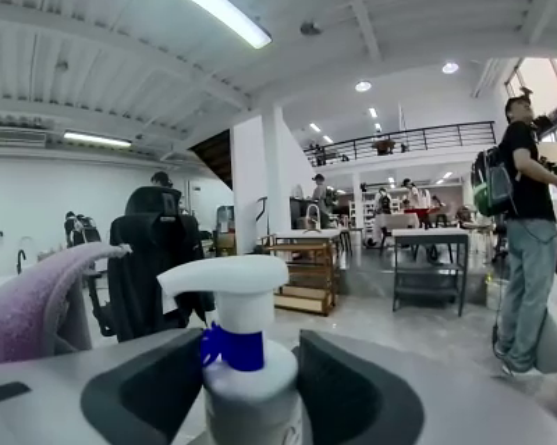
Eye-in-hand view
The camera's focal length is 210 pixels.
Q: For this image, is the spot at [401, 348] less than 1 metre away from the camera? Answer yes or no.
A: No.
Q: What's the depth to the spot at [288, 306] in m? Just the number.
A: 2.14
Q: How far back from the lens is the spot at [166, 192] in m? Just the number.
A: 0.97
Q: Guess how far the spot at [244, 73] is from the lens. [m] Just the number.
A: 2.42
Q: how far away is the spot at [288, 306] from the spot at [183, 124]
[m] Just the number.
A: 3.66
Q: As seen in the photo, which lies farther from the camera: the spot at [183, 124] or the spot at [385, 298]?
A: spot at [183, 124]
